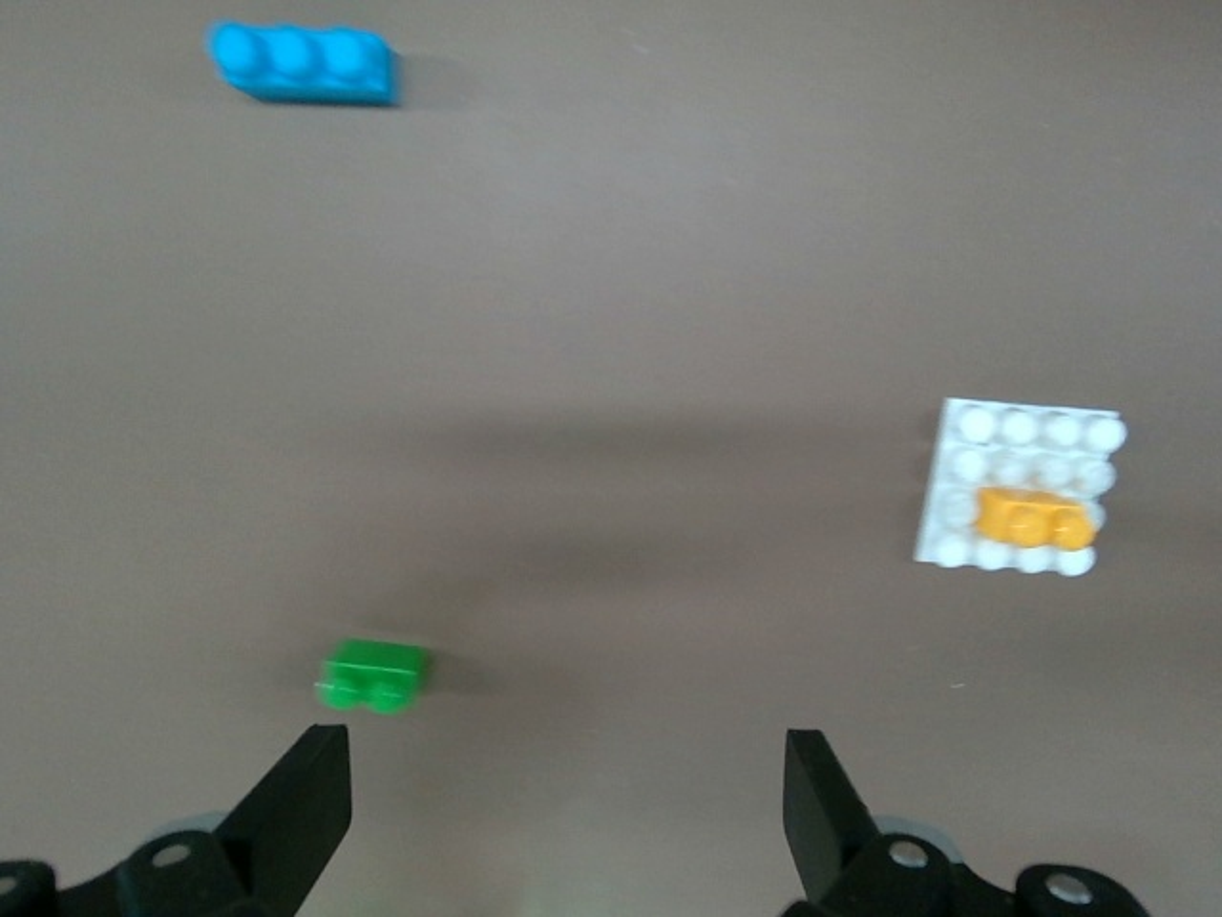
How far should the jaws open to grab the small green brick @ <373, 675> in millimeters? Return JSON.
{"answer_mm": 77}
